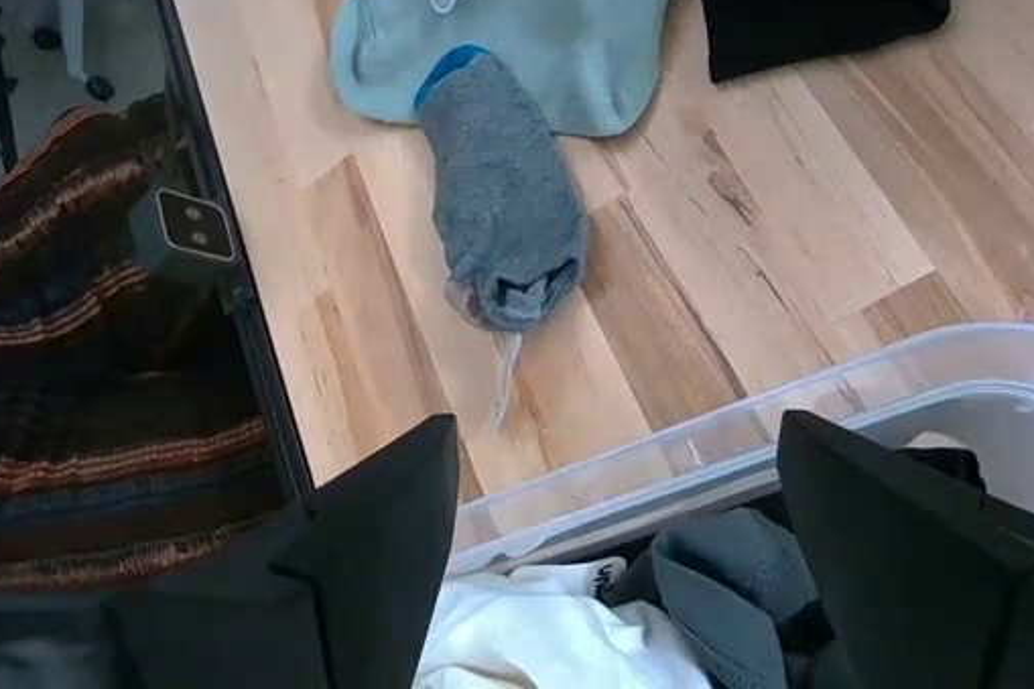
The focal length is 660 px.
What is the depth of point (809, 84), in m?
0.284
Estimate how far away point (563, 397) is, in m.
0.304
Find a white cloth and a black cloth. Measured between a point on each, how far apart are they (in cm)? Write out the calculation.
White cloth: pixel (525, 631), depth ≈ 16.5 cm
Black cloth: pixel (795, 9), depth ≈ 27.6 cm
Offset across the image ≈ 23.5 cm
Depth offset = 27.6 − 16.5 = 11.1 cm
Total distance = √(offset across the image² + depth offset²) = √(23.5² + 11.1²) = 26.0 cm
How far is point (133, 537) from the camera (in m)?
0.508
